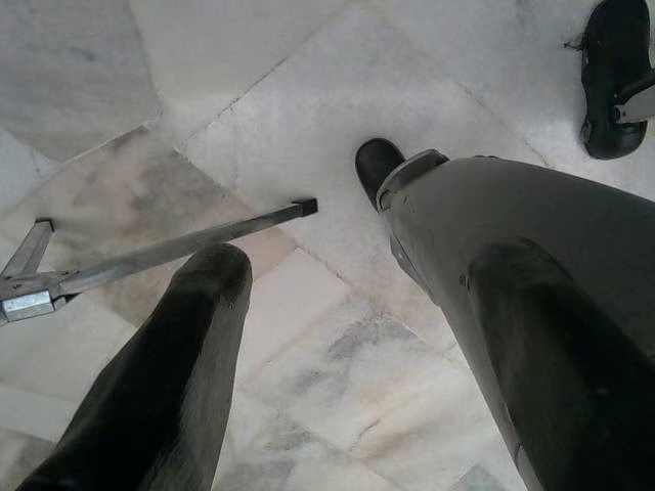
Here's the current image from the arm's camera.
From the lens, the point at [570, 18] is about 489 mm away.
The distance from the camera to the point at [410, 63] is 517 mm.
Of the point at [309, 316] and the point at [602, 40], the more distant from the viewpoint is the point at [309, 316].
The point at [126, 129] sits 563 mm from the camera.
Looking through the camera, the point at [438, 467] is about 727 mm away.
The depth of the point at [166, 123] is 558 mm.
